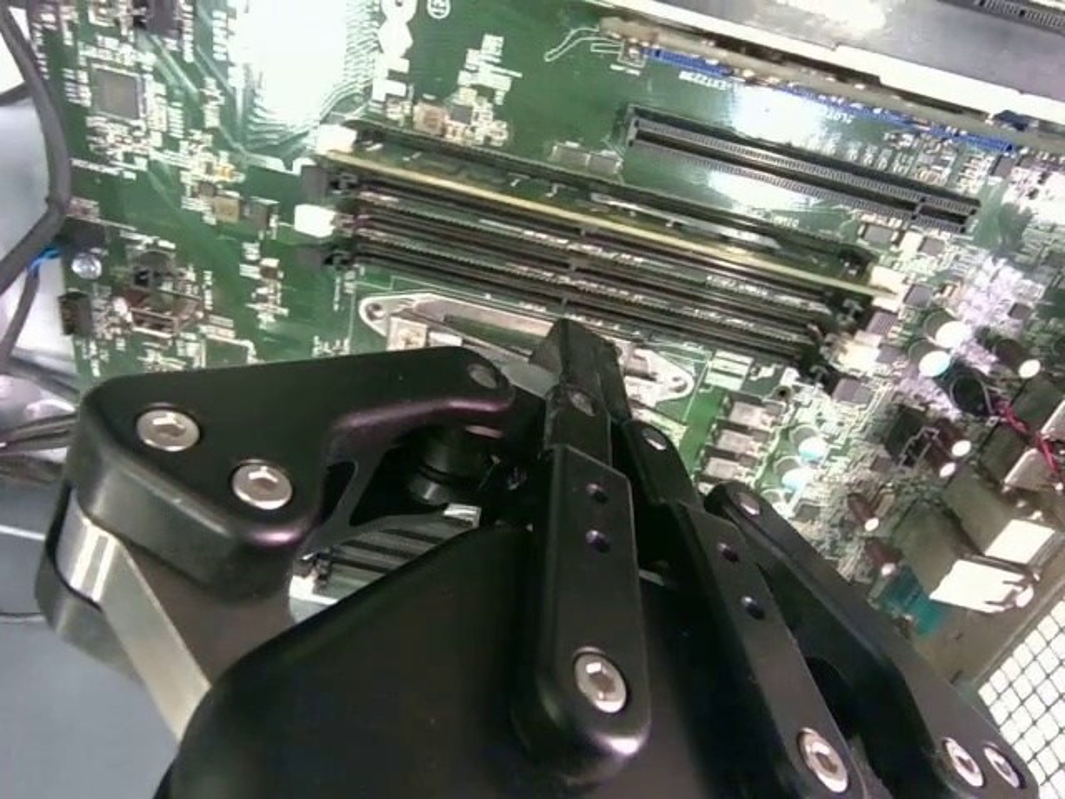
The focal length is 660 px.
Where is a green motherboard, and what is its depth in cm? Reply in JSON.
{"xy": [807, 250], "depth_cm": 17.8}
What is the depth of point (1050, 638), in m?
0.19
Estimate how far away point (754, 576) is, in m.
0.09
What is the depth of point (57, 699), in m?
0.20
